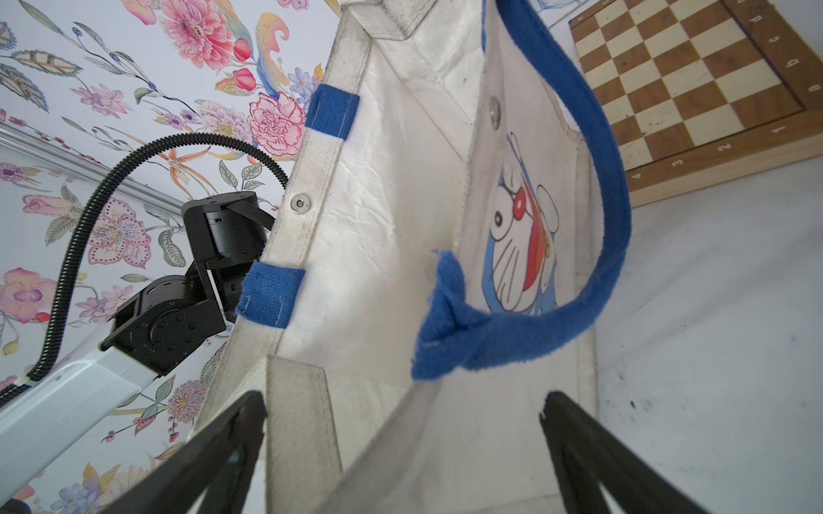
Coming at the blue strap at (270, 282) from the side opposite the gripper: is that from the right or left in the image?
left

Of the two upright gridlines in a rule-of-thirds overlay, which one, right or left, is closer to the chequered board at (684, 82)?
right

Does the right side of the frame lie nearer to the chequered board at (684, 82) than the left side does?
yes

